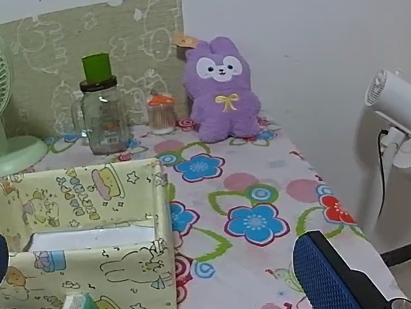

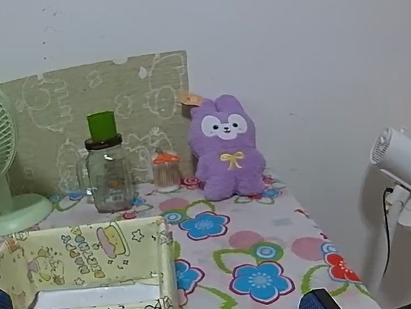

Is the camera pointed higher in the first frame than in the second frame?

No

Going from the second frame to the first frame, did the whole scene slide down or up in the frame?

Up

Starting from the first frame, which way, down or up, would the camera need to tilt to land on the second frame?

Up

